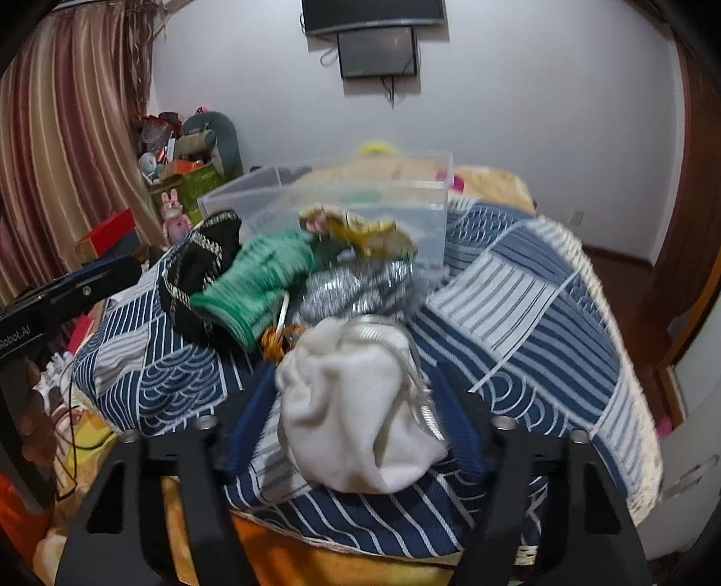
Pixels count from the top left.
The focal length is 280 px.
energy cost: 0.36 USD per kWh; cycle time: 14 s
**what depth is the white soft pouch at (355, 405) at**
The white soft pouch at (355, 405) sits about 87 mm away.

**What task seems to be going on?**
A gripper seems to be picking up or sorting soft bags and pouches beside a clear bin.

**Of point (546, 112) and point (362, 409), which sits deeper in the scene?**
I'd go with point (546, 112).

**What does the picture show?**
A gripper's view of several soft bags and a clear plastic bin on a blue and white patterned cloth in a room.

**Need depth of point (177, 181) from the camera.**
Point (177, 181) sits about 1270 mm away.

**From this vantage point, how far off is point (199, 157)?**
It's 1446 mm away.

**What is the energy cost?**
0.36 USD per kWh

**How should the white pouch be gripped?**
Gently, by its bunched fabric

